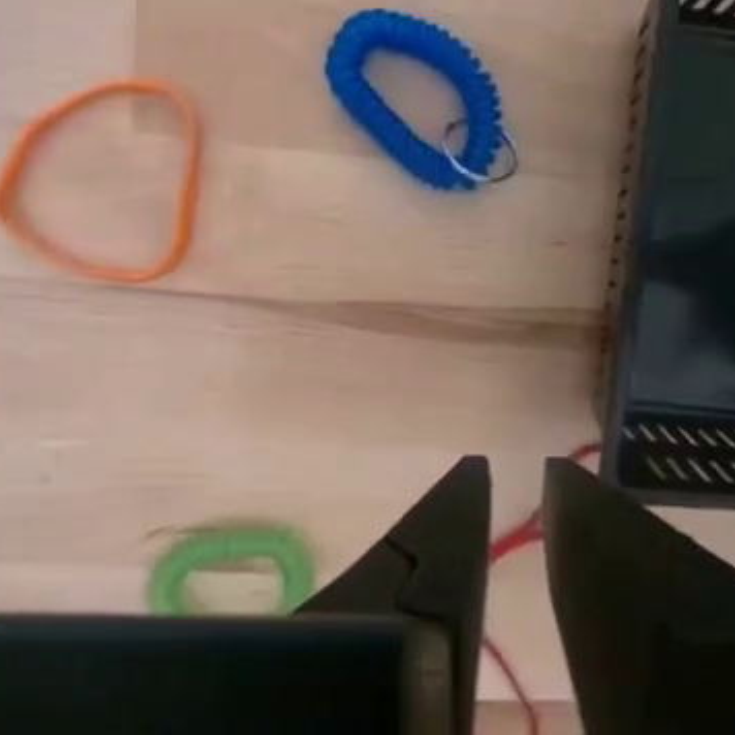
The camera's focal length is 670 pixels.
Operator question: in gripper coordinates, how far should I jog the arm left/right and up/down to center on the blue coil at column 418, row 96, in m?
Left: 0.025 metres, then up: 0.062 metres
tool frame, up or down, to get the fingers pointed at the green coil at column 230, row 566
Down
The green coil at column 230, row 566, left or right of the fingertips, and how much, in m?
Left: 0.088 metres
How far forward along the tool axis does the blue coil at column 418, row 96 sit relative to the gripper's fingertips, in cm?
Around 12.8 centimetres
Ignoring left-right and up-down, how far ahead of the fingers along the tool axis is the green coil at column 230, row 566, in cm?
Around 8.9 centimetres
